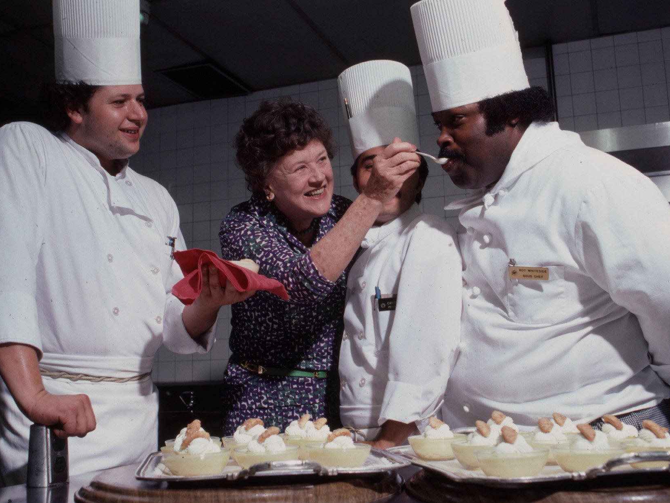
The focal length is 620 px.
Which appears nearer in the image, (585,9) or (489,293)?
(489,293)

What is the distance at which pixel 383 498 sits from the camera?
0.88 m

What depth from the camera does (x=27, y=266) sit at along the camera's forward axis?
49.6 inches

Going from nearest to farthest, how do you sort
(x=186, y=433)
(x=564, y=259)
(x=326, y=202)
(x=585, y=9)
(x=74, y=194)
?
(x=186, y=433) < (x=564, y=259) < (x=74, y=194) < (x=326, y=202) < (x=585, y=9)

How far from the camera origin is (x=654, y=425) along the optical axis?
0.95m

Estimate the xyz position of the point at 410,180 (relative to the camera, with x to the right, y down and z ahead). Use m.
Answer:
(0.21, -0.19, 1.69)

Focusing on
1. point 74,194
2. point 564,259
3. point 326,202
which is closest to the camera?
point 564,259

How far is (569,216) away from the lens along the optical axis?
1.26m

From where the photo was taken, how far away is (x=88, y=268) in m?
1.47

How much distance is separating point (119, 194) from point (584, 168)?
3.66 ft

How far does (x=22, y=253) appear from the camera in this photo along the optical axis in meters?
1.26

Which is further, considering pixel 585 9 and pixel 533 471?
pixel 585 9

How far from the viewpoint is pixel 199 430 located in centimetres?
101

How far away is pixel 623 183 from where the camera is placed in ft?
4.08

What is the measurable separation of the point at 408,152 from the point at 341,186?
2360 millimetres

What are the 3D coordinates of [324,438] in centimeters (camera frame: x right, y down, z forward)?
(-2, 33, 111)

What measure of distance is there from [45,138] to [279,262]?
638mm

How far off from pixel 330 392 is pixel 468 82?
0.90m

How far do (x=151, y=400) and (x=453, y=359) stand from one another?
758mm

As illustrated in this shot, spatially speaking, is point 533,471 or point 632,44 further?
point 632,44

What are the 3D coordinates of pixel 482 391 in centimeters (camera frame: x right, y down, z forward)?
(32, 30, 134)

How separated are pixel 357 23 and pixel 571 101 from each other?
130cm

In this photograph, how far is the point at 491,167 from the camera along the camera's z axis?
1462mm
